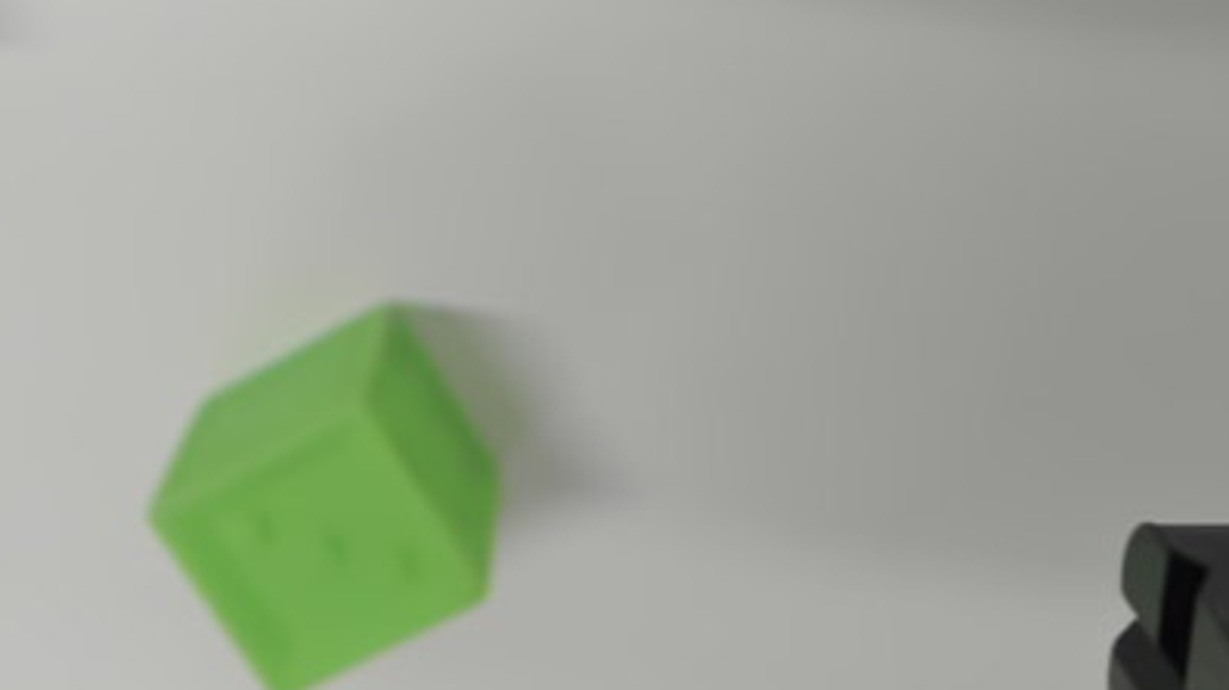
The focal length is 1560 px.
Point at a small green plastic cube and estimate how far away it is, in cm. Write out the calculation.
Position in the image: (329, 493)
Endpoints: (193, 580), (471, 430)
Apparent span = sqrt((471 - 193)**2 + (580 - 430)**2) = 316 px
Actual span ~ 7.3 cm
Depth = focal length * actual span / apparent span = 1560 * 7.3 / 316 = 36.0 cm
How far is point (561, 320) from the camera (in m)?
0.373
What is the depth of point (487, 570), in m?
0.341
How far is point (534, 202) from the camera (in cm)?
36.4
